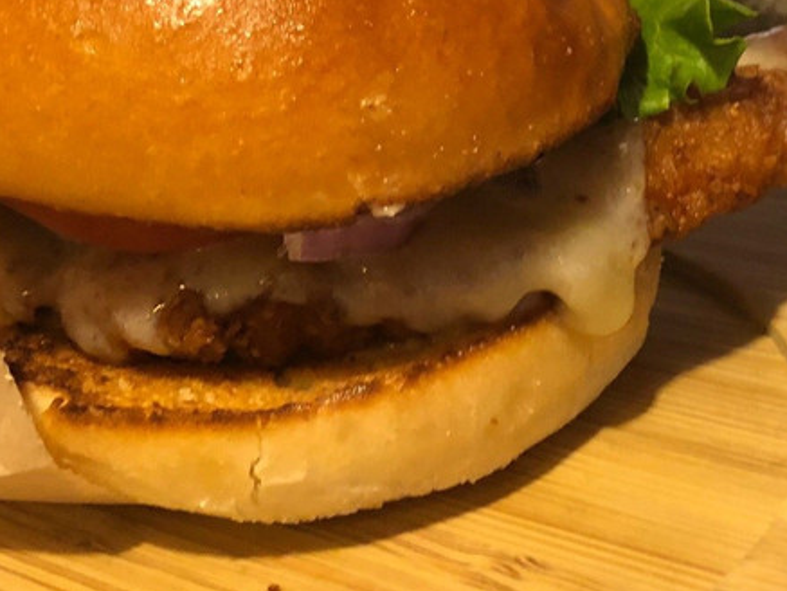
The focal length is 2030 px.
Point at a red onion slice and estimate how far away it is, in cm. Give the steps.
Pixel: (353, 236)
Endpoints: (285, 254), (431, 211)
Span in the image = √((431 − 285)² + (254 − 211)²) = 152 px
True span ≈ 2.1 cm
Depth = focal length × true span ÷ span in the image = 2030 × 2.1 ÷ 152 = 28.0 cm
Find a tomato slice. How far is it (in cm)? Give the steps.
Pixel: (119, 231)
Endpoints: (2, 200), (236, 236)
Span in the image = √((236 − 2)² + (236 − 200)²) = 237 px
True span ≈ 3.1 cm
Depth = focal length × true span ÷ span in the image = 2030 × 3.1 ÷ 237 = 26.6 cm
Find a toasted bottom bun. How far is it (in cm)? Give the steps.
Pixel: (321, 413)
Endpoints: (42, 436), (618, 373)
Span in the image = √((618 − 42)² + (436 − 373)²) = 579 px
True span ≈ 7.7 cm
Depth = focal length × true span ÷ span in the image = 2030 × 7.7 ÷ 579 = 27.0 cm
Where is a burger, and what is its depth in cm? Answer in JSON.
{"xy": [276, 89], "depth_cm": 24.8}
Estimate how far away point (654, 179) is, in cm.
28.7
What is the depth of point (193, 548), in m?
0.277
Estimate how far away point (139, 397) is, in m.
0.271
